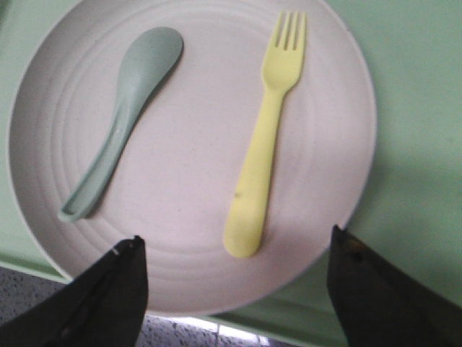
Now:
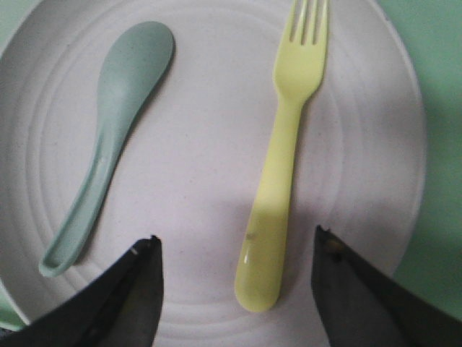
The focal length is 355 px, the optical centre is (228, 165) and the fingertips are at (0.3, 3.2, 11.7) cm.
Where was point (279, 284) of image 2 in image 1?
[260, 235]
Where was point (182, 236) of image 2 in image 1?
[180, 197]
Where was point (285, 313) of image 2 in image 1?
[264, 259]
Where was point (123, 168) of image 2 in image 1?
[134, 139]
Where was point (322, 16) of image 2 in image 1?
[301, 29]
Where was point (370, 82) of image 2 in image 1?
[337, 80]
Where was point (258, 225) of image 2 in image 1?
[244, 186]
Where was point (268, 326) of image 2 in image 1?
[250, 269]
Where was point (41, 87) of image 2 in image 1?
[70, 72]
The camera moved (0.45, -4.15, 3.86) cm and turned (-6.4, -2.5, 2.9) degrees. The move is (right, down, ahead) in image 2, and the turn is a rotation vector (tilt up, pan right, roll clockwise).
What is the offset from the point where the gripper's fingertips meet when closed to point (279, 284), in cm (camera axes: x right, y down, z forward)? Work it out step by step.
Match in image 1: (260, 235)
Lens distortion: small
Without the rotation = (260, 235) rotated by (6.4, 2.5, -2.9) degrees = (278, 193)
Shift in y = 193 − 284 = -91 px
Pixels from centre = 193 − 165 = 28 px
Depth = (focal length × move down − pixels from centre × move ahead) / shift = (355 × (-4.15) − 28 × 3.86) / (-91) = (-1473.25 − 108.08) / (-91) = -1581.33 / (-91) = 17.4 cm
Right of the camera = (x − centre x) × depth / focal length = (279 − 228) × 17.4 / 355 = 2.5 cm
Down from the camera = (y − centre y) × depth / focal length = (284 − 165) × 17.4 / 355 = 5.8 cm
Offset = (right, down, depth) − fingertips = (2.5, 5.8, 17.4) − (0.3, 3.2, 11.7) = (2.2, 2.6, 5.7) cm
Is that point where the fingertips would close? no
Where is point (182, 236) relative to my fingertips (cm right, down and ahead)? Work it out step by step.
Match in image 1: (180, 197)
Lens distortion: small
Without the rotation = (180, 197) rotated by (6.4, 2.5, -2.9) degrees = (197, 159)
Shift in y = 159 − 236 = -77 px
Pixels from centre = 159 − 165 = -6 px
Depth = (focal length × move down − pixels from centre × move ahead) / shift = (355 × (-4.15) − (-6) × 3.86) / (-77) = (-1473.25 − (-23.16)) / (-77) = -1450.09 / (-77) = 18.8 cm
Right of the camera = (x − centre x) × depth / focal length = (182 − 228) × 18.8 / 355 = -2.4 cm
Down from the camera = (y − centre y) × depth / focal length = (236 − 165) × 18.8 / 355 = 3.8 cm
Offset = (right, down, depth) − fingertips = (-2.4, 3.8, 18.8) − (0.3, 3.2, 11.7) = (-2.7, 0.6, 7.1) cm
Is that point where the fingertips would close? no
